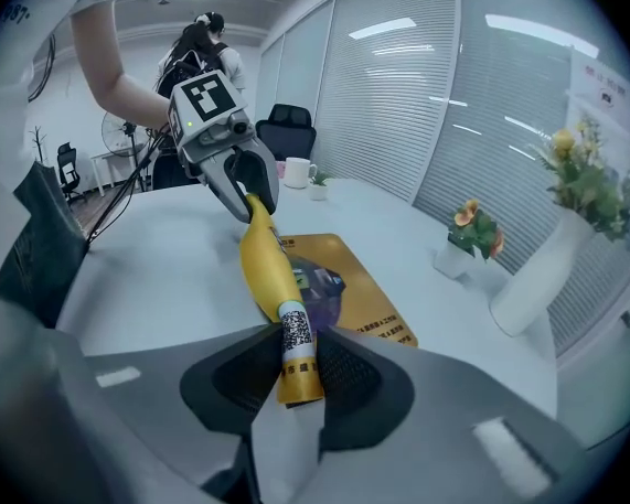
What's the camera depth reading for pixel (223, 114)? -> 14.1 centimeters
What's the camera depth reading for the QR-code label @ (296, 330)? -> 10.6 centimeters
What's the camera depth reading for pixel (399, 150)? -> 76.6 centimeters
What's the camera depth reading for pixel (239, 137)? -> 17.9 centimeters
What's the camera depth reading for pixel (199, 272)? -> 20.0 centimeters
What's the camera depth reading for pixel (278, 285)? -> 13.2 centimeters
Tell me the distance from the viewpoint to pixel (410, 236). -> 40.9 centimeters
